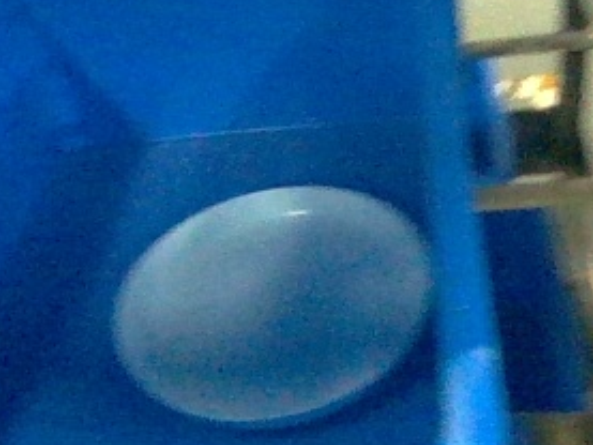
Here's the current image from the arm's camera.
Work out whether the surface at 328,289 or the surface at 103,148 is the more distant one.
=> The surface at 103,148 is farther.
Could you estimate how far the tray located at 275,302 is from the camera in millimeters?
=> 532 millimetres, roughly.
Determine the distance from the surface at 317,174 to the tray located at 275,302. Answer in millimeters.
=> It's about 125 millimetres.
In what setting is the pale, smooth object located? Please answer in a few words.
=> Inside a blue container
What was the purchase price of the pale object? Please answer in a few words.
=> The photo cannot show this.
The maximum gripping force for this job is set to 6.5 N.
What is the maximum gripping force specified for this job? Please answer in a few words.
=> 6.5 N
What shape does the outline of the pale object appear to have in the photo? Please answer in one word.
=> Oval
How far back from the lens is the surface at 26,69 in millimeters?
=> Somewhere near 627 millimetres.
